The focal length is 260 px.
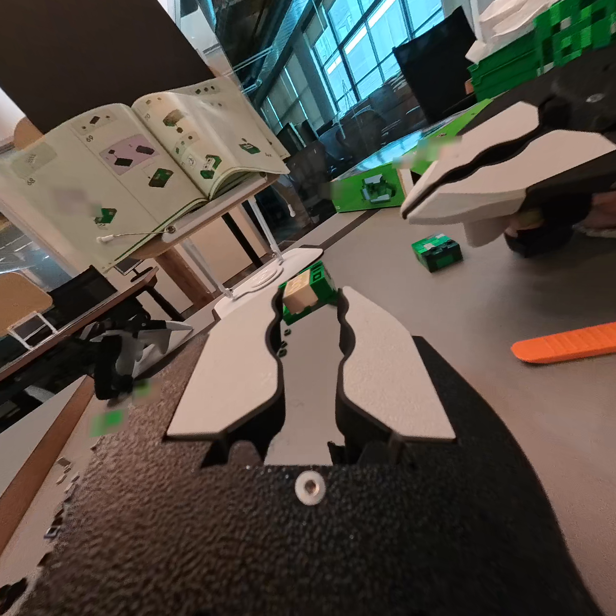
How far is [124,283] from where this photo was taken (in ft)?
10.358

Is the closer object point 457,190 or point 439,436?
point 439,436

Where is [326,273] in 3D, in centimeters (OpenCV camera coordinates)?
(0.9, -1.8, 13.2)

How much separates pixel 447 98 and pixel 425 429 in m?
1.552

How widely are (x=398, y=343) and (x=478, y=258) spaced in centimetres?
20.9

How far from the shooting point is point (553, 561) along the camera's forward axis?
0.044 meters

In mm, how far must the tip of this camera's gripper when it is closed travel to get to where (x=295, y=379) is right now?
121

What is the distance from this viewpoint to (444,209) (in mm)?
147

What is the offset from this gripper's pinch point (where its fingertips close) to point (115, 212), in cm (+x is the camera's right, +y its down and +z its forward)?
(-27.1, -12.5, 22.0)

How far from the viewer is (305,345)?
27.3 cm

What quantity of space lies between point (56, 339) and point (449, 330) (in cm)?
184.0

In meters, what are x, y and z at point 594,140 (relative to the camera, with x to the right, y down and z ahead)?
(0.140, -0.082, 0.126)

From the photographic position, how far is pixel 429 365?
0.269 feet

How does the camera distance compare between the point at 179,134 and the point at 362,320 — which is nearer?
the point at 362,320

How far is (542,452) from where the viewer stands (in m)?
0.114

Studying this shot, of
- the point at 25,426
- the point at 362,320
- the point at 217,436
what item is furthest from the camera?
the point at 25,426

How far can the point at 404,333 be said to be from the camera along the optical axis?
95mm

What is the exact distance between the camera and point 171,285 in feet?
11.433

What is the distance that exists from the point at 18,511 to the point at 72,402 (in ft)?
0.649

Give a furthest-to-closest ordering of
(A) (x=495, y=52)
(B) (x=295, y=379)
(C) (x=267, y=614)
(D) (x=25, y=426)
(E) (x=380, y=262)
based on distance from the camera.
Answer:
(A) (x=495, y=52), (D) (x=25, y=426), (E) (x=380, y=262), (B) (x=295, y=379), (C) (x=267, y=614)

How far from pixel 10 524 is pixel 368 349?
432 millimetres

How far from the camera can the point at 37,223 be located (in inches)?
113.45

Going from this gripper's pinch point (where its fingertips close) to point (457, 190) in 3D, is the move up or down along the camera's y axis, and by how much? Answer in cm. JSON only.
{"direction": "up", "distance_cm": 5.6}

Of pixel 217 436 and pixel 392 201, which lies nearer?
pixel 217 436

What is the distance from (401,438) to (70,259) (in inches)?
165.07

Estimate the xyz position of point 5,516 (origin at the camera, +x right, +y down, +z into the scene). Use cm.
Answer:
(-31.7, 21.8, 27.1)

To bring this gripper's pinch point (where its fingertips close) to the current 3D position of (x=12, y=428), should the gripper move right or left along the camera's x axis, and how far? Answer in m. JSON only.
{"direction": "left", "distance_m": 0.558}
